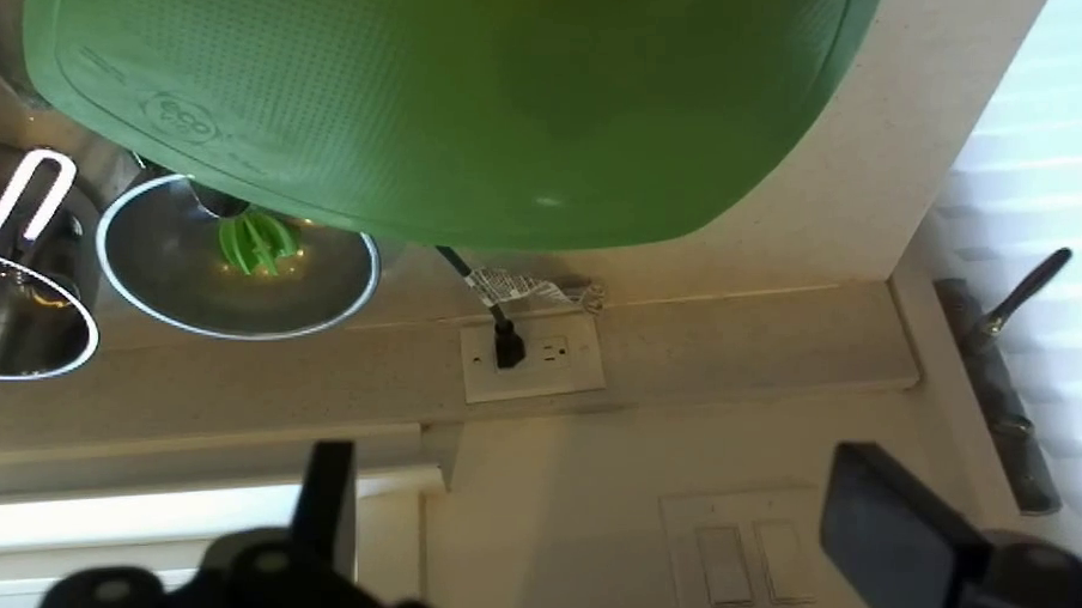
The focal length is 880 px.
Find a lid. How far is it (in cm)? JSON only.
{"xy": [464, 97], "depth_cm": 27.8}
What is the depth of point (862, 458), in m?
0.147
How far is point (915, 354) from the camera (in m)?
0.747
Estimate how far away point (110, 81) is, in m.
0.287
